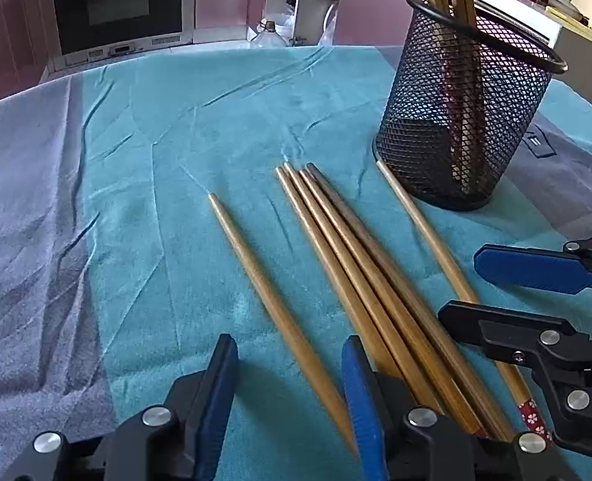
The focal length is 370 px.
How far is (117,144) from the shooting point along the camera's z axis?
191mm

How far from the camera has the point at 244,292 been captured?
143 millimetres

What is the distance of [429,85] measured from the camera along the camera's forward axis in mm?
159

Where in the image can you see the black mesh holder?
(461, 122)

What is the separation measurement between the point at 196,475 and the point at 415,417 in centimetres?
4.9

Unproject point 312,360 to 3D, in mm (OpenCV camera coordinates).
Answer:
(6, 42, 127)

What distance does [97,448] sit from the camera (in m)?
0.066

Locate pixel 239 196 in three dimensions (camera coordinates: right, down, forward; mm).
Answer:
(-27, -21, 176)

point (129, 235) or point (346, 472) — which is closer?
point (346, 472)

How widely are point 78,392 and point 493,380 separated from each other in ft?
0.516

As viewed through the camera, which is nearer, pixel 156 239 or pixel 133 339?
pixel 133 339

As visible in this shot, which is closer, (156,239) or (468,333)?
(468,333)

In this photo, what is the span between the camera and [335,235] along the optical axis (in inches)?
6.41

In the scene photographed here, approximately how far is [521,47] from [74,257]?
0.259 metres

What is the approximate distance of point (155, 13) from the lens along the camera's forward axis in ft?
5.889

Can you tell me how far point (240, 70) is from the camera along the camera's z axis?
25.7 cm

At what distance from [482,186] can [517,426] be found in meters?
0.126

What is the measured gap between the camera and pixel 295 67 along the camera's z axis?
0.273 m
